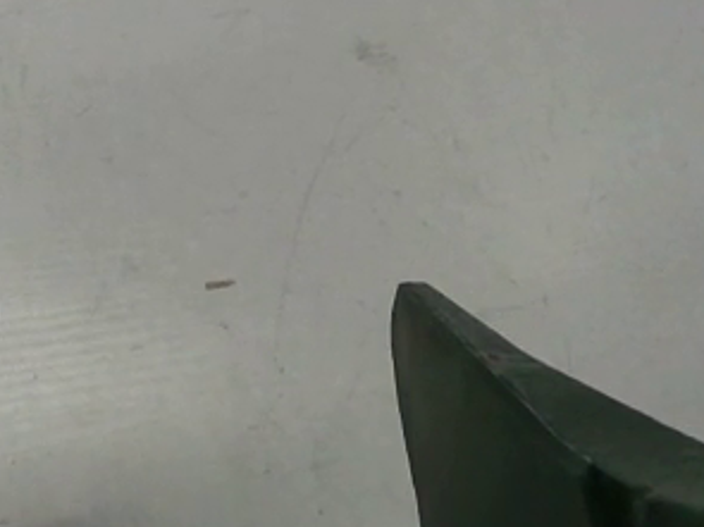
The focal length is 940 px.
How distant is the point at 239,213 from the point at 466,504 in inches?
11.68

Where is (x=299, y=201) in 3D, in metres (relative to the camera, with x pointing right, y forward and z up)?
(-0.023, 0.406, 0.027)

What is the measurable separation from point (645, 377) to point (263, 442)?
0.578 feet

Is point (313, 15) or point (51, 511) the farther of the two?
point (313, 15)

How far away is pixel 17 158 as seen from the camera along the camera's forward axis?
0.371 m

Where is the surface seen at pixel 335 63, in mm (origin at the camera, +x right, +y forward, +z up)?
(-8, 423, 91)

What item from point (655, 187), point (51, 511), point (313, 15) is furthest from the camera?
point (655, 187)

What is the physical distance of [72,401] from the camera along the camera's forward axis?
36.3 cm

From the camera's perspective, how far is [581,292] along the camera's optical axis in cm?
44.0

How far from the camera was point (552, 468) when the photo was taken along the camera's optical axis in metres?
0.085

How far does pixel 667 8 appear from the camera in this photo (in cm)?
48.4

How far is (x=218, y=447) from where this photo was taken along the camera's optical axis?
0.378 m

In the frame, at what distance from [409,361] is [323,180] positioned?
0.277 m

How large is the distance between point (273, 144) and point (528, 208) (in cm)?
12.1

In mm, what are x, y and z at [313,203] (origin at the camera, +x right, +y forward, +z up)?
(-17, 408, 26)

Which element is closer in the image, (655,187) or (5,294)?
(5,294)

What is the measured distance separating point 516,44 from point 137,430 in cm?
25.0

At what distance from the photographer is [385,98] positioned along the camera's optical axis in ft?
1.402

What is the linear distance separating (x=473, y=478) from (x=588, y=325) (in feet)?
1.129

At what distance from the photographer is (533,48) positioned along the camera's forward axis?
456 mm

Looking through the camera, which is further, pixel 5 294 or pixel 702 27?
pixel 702 27

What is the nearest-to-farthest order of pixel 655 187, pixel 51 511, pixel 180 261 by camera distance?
pixel 51 511 < pixel 180 261 < pixel 655 187

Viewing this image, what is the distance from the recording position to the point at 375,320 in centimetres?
40.8
